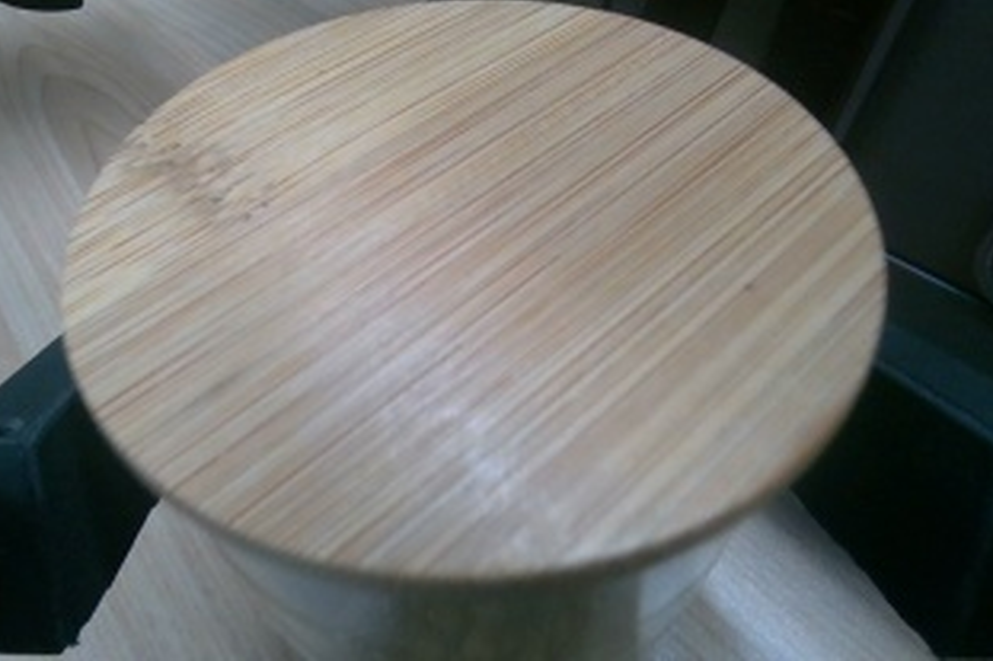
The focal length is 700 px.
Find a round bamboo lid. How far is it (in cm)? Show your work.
Position in the image: (470, 279)
Edge pixels: (65, 290), (879, 290)
Apparent size = 879 - 65 = 814 px
Physical size ~ 7.2 cm
Depth = focal length * physical size / apparent size = 700 * 7.2 / 814 = 6.2 cm
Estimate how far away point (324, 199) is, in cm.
7.1
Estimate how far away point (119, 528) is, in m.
0.080
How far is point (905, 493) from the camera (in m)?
0.069
